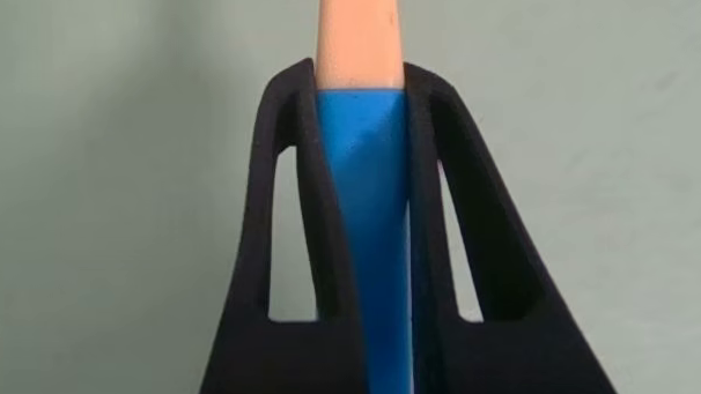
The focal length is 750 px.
What's the camera's distance to pixel [17, 332]? Reply in plain English.
From where the picture was taken, pixel [17, 332] is about 0.182 m away.

So how far away from us is pixel [205, 175] in this picture? Reply in plain English.
Pixel [205, 175] lies at roughly 0.191 m from the camera.

How far off is pixel [245, 90] from whoever took this picture? Reply in plain English.
The photo places pixel [245, 90] at a depth of 0.194 m.

Looking at this photo, is pixel [23, 266] farther from the camera than pixel [661, 9]? True or false?
False

How distant is pixel [23, 266] from pixel [78, 160]? Reply in plain English.
The real-world distance between pixel [78, 160] and pixel [23, 266] is approximately 0.029 m.

What's the camera's distance to pixel [183, 22]? Reply in plain English.
Along the camera's viewing axis, pixel [183, 22] is 0.192 m out.

How far off is pixel [78, 160] from whoever took this picture? Reply in plain English.
The distance from the camera to pixel [78, 160] comes out to 0.186 m.

